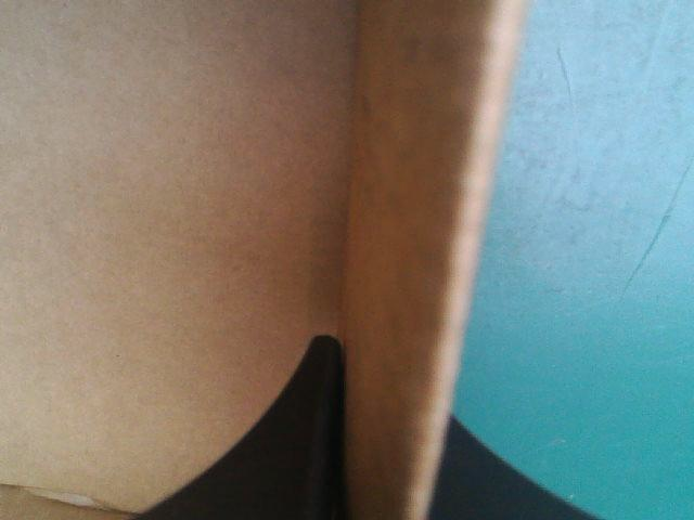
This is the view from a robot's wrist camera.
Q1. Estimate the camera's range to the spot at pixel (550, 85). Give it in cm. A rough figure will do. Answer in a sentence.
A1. From the lens, the spot at pixel (550, 85) is about 14 centimetres away.

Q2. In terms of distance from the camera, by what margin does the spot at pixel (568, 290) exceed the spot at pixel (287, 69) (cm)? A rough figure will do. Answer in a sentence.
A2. How much farther the spot at pixel (568, 290) is than the spot at pixel (287, 69) from the camera: 3 centimetres.

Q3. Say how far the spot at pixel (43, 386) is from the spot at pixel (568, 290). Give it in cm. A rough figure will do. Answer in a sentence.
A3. In the real scene, the spot at pixel (43, 386) and the spot at pixel (568, 290) are separated by 16 centimetres, point to point.

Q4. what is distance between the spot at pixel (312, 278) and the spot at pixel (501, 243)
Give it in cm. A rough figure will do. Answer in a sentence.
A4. The real-world distance between the spot at pixel (312, 278) and the spot at pixel (501, 243) is approximately 6 centimetres.

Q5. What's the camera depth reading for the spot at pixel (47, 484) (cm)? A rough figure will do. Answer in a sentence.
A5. Looking through the camera, the spot at pixel (47, 484) is about 18 centimetres away.

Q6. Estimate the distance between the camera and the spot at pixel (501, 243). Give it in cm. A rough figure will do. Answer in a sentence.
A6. In this image, the depth of the spot at pixel (501, 243) is roughly 16 centimetres.

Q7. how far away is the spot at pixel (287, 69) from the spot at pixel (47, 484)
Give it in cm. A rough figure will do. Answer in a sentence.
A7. Taking depth into account, the spot at pixel (47, 484) and the spot at pixel (287, 69) are 15 centimetres apart.

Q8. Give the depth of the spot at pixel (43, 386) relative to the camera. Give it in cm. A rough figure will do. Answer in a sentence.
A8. The spot at pixel (43, 386) has a depth from the camera of 16 centimetres.

